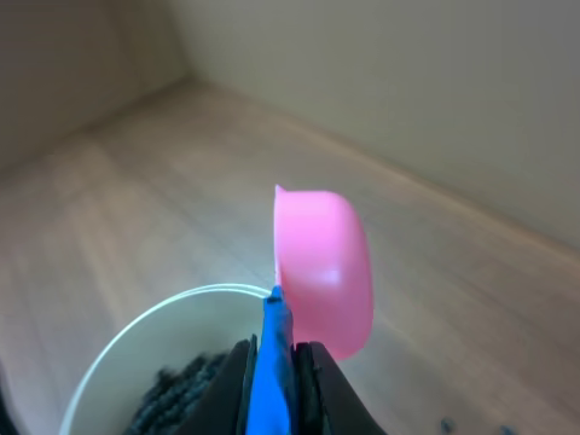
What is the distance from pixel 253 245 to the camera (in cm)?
46.5

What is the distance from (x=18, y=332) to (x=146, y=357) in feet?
0.853

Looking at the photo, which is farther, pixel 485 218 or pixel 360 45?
pixel 360 45

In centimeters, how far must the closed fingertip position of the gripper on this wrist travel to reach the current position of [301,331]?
4.2

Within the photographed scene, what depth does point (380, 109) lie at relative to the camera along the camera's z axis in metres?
0.479

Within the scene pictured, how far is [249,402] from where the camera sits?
0.066 m

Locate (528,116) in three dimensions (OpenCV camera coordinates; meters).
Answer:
(0.202, -0.086, 0.333)

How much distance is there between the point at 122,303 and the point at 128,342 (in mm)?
176

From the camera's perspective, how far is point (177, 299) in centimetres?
29.5

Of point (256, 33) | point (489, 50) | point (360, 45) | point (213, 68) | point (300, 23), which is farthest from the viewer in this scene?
point (213, 68)

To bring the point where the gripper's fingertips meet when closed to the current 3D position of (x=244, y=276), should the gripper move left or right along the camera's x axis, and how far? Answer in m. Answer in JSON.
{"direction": "left", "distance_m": 0.048}

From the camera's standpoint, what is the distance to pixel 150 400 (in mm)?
284

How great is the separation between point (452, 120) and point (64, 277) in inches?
19.68

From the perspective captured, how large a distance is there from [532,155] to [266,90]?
446 mm

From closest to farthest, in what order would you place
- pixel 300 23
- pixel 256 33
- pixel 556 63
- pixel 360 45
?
pixel 556 63 < pixel 360 45 < pixel 300 23 < pixel 256 33

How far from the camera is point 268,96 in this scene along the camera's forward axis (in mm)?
679

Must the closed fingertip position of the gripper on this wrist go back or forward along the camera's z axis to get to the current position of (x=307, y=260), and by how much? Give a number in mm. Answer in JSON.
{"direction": "forward", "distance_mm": 41}

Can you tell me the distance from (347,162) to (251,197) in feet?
0.457

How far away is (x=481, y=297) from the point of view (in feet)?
1.161

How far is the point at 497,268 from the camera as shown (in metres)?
0.371

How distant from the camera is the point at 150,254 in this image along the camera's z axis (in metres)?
0.495

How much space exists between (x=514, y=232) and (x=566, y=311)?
0.093 meters

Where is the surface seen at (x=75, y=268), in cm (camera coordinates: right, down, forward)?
(-28.1, 6.7, 50.6)

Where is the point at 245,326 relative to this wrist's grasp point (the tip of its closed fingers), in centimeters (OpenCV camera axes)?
(-3.2, 5.1, 21.0)

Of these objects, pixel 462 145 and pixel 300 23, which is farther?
pixel 300 23

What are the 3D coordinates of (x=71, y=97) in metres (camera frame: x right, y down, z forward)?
(-0.446, -0.246, 0.786)
